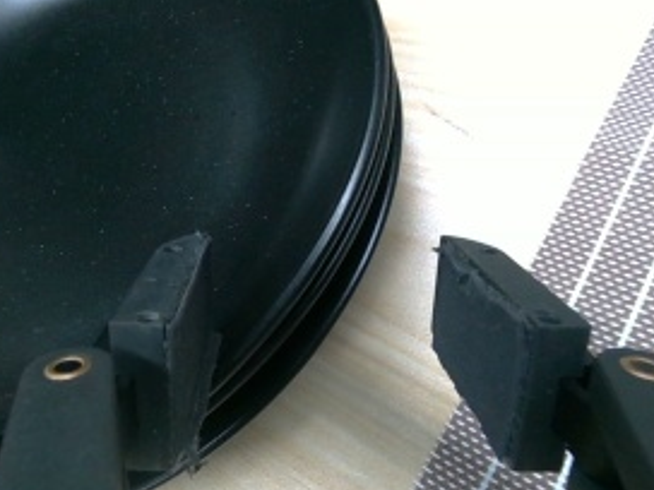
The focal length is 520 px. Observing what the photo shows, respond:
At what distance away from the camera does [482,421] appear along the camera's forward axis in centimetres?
8.0

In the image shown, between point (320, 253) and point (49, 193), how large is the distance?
132 mm

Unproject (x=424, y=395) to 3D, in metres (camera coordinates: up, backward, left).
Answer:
(-0.037, -0.133, -0.024)

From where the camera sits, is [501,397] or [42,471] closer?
[42,471]

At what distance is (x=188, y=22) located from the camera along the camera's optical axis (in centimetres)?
19.4

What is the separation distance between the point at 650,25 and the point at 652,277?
0.086 meters

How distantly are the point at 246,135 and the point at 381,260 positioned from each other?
0.060 meters

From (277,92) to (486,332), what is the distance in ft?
0.379

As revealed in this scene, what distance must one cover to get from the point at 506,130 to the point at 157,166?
11.4 centimetres

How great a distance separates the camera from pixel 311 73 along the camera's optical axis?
162 millimetres

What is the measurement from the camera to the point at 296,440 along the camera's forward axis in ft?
0.442

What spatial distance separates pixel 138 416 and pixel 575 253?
116 mm

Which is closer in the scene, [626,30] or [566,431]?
[566,431]

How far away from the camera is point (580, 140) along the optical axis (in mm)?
155

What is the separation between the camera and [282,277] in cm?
10.8

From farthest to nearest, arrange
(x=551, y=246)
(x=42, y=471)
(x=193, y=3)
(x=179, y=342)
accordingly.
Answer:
(x=193, y=3)
(x=551, y=246)
(x=179, y=342)
(x=42, y=471)

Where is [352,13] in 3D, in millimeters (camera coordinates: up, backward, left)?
(67, -152, -7)

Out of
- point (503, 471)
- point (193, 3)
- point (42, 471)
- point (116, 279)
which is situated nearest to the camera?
point (42, 471)

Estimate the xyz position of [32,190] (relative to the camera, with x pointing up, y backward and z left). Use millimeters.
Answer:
(20, -185, 110)

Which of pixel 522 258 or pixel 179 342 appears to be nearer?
pixel 179 342

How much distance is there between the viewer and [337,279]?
109 millimetres

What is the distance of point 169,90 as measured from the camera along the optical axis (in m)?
0.188

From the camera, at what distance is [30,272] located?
17.0cm
